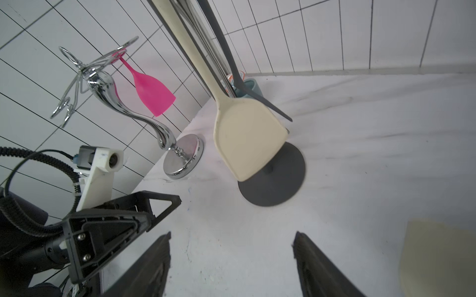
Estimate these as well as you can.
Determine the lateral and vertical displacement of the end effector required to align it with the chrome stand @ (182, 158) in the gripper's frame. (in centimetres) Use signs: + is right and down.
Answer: (-15.0, 16.0)
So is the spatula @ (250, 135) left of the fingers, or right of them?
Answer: right
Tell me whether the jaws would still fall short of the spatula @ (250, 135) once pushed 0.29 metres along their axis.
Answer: No.
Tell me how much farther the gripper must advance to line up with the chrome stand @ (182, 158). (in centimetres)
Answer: 37.1
